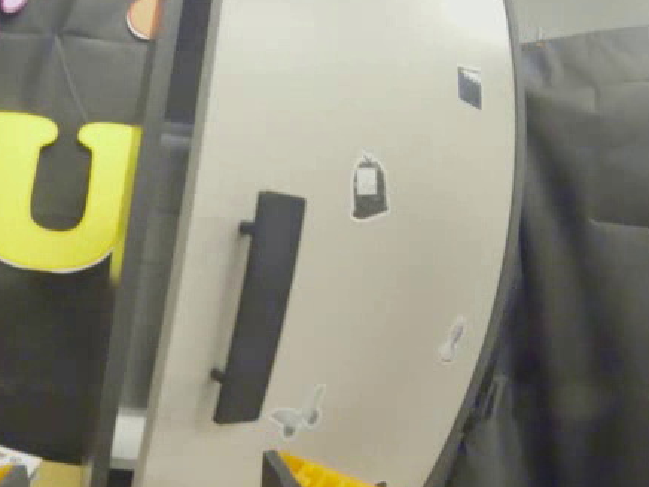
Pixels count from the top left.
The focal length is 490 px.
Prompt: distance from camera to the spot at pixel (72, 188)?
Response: 0.786 meters.

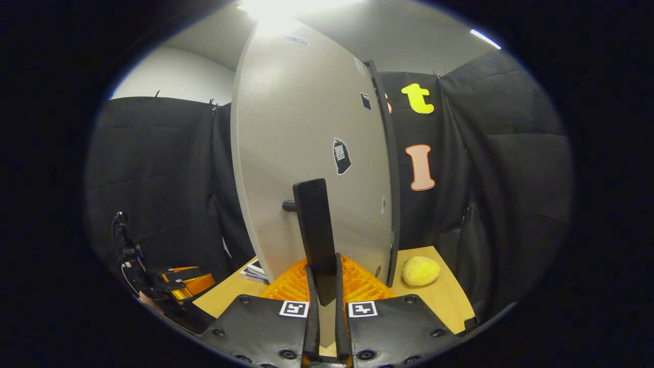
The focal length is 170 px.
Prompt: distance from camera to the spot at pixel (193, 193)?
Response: 0.634 meters.

